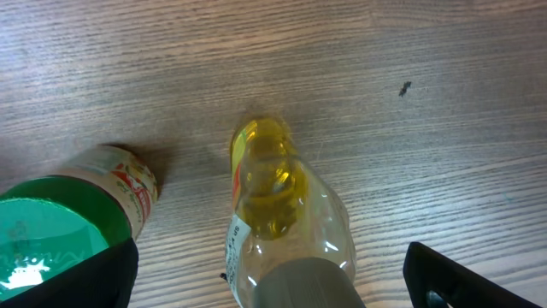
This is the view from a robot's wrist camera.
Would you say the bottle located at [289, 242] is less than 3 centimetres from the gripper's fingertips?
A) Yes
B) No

A

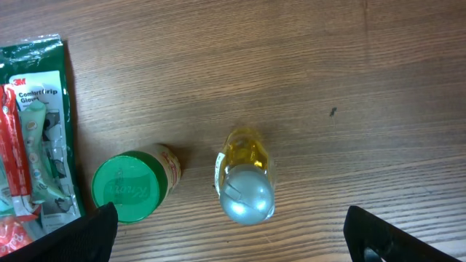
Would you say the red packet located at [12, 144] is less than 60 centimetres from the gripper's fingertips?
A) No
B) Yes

B

